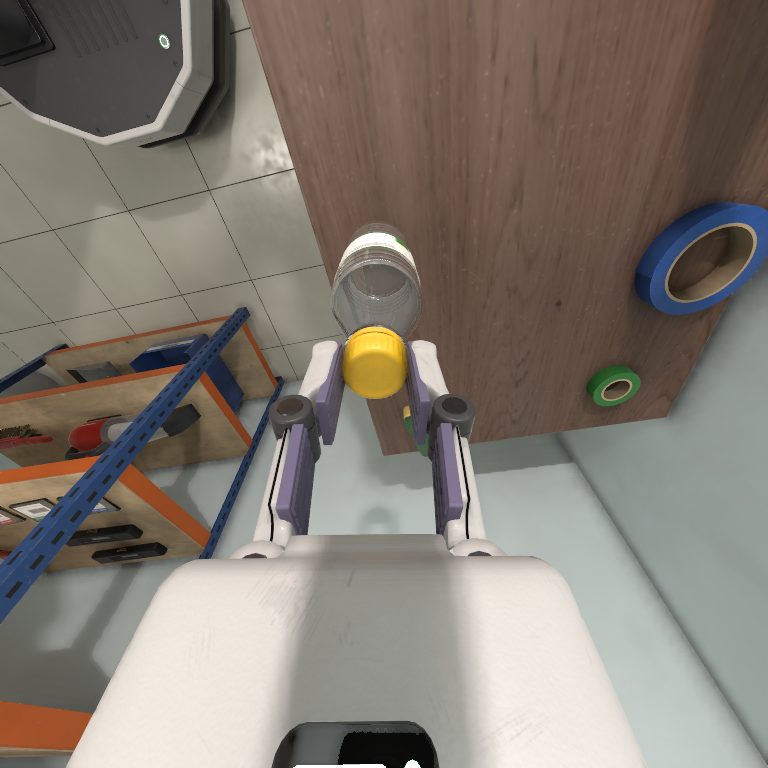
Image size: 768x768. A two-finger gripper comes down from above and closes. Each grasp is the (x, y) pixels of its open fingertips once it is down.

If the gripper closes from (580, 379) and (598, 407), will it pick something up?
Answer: No

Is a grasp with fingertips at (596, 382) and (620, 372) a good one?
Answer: No

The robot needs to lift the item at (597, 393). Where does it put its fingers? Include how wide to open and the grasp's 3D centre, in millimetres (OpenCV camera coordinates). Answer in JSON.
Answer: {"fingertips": [[583, 400], [638, 365]], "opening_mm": 83, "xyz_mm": [335, 0, 440]}

